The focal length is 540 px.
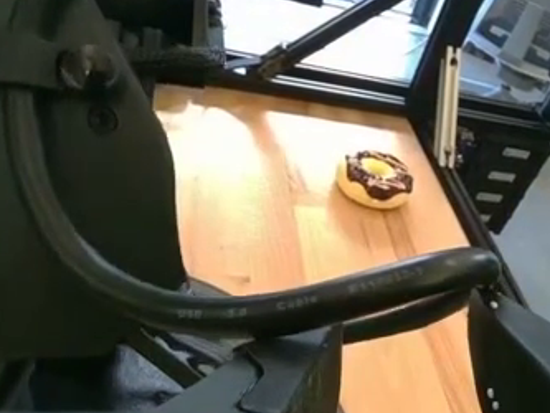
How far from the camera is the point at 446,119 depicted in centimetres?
66.0

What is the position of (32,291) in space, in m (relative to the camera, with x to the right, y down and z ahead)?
(-0.055, 0.020, 0.132)

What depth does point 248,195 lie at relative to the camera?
529 millimetres

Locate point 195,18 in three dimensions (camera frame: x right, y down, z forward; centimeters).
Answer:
(-2.8, -6.8, 20.2)

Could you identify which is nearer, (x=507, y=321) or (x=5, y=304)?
(x=507, y=321)

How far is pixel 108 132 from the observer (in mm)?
130

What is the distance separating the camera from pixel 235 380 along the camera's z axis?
6.6 centimetres

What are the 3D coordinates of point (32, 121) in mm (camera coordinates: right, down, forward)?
(-51, -18, 123)

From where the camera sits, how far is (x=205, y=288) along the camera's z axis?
42.7 cm

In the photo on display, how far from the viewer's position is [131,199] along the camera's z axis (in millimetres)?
132

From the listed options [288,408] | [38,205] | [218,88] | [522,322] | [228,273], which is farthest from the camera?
[218,88]

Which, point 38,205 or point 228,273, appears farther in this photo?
point 228,273

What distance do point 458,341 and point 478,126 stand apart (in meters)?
0.41

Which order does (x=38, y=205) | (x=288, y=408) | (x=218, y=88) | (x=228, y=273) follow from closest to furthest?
(x=288, y=408) < (x=38, y=205) < (x=228, y=273) < (x=218, y=88)

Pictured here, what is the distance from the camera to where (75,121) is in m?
0.13

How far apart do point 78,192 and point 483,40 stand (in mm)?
2734

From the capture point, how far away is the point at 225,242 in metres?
0.47

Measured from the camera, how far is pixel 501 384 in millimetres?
81

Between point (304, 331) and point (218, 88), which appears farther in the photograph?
point (218, 88)

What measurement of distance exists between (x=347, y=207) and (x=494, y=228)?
1.451 ft

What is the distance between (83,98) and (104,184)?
0.02m

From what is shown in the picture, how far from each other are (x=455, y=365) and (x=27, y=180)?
0.38m
